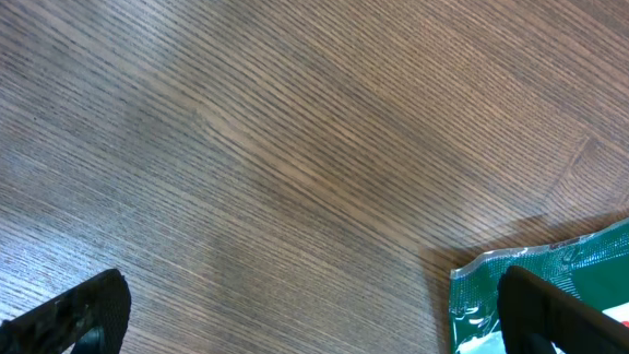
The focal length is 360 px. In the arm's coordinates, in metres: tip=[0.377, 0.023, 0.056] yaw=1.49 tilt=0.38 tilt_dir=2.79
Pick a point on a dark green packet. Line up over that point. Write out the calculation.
Dark green packet: pixel (603, 266)
Where the gripper would land: (296, 222)
Offset right in the picture ≈ 0.151 m
Offset up in the picture ≈ -0.023 m
Picture right, in the arm's axes = (cos(yaw), sin(yaw)) = (cos(1.49), sin(1.49)) = (0.081, 0.997)
Picture up, in the arm's axes = (-sin(yaw), cos(yaw)) = (-0.997, 0.081)
Move = offset right × picture right + offset up × picture up = 0.151 × (0.081, 0.997) + (-0.023) × (-0.997, 0.081) = (0.035, 0.149) m
Target = tip + move = (0.377, 0.023) + (0.035, 0.149) = (0.412, 0.172) m
Length of the move = √(0.035² + 0.149²) = 0.153 m
Lined up before moving (within 0.02 m)? 0.153 ≥ 0.02, so no
